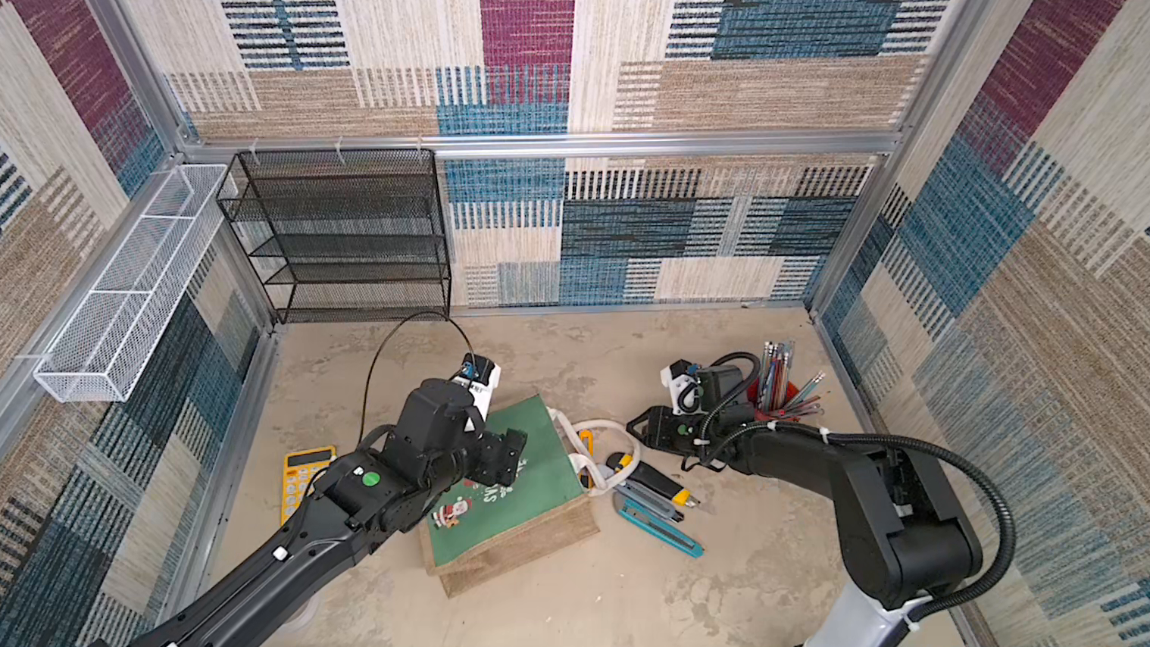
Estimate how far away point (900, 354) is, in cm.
100.9
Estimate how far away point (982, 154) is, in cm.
81.6
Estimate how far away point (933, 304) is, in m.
0.924
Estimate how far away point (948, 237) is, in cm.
88.4
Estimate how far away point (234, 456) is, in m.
1.053
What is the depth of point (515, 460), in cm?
67.7
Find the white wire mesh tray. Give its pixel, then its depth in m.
(192, 199), 0.937 m
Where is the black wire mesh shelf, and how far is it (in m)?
(327, 234), 1.114 m
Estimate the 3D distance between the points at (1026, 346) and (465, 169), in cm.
86.7
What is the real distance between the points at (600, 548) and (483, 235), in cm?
62.3
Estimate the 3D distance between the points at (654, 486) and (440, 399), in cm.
52.6
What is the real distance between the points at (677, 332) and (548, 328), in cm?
26.7
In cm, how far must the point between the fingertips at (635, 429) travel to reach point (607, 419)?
8.0
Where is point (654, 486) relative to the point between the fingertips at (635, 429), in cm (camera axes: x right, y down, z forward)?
2.8, 9.1, -2.3
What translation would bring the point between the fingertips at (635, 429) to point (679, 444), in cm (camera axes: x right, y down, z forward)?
4.6, 1.0, -10.9
